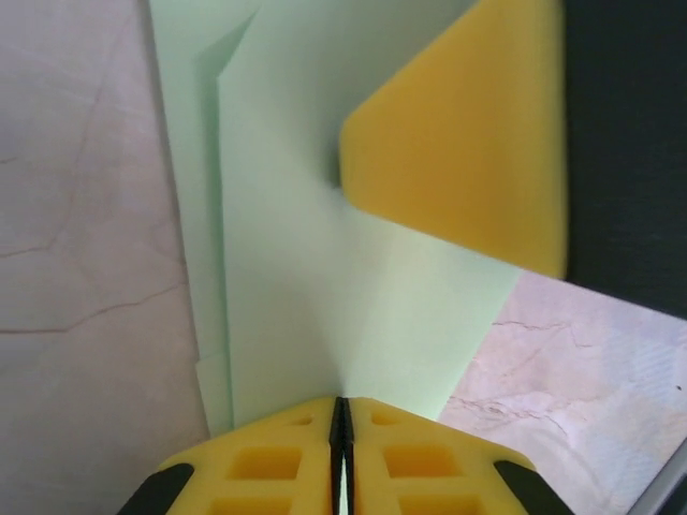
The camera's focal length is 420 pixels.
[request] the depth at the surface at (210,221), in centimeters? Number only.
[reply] 7.0
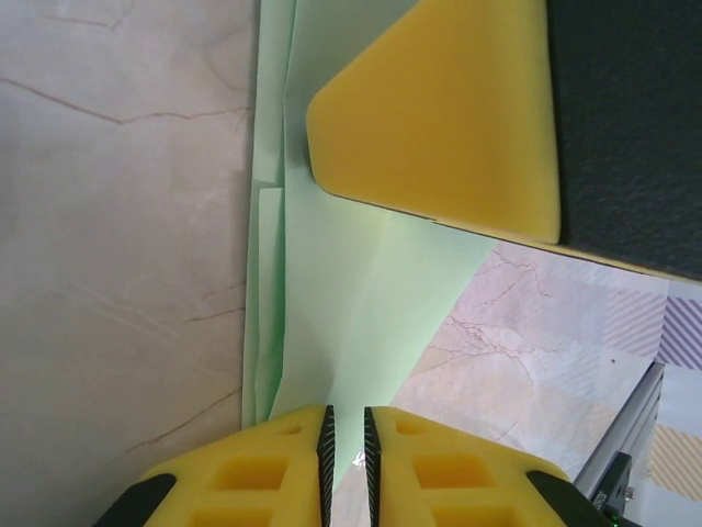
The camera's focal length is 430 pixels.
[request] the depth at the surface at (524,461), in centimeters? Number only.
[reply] 6.5
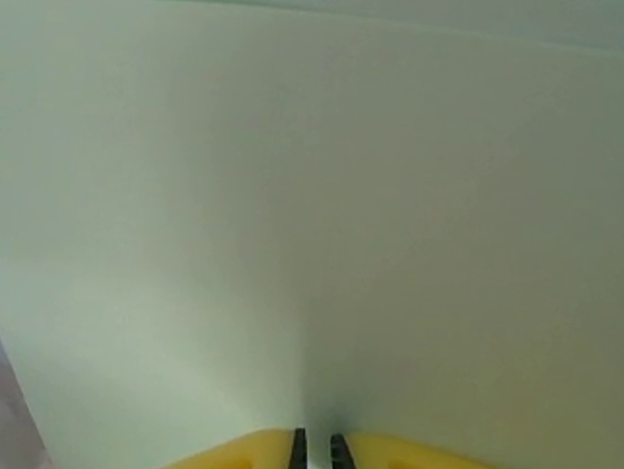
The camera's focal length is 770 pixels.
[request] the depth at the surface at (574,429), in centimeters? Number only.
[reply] 7.1
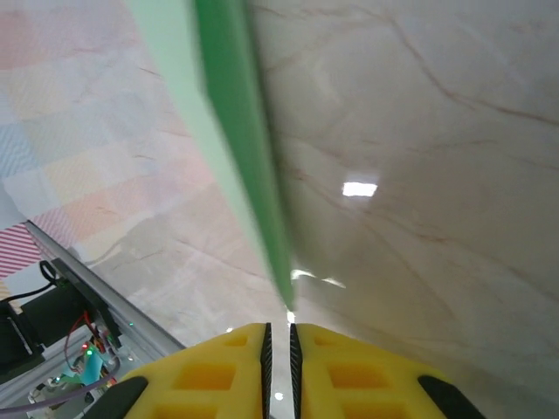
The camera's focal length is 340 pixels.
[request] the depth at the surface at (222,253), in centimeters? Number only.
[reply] 12.6
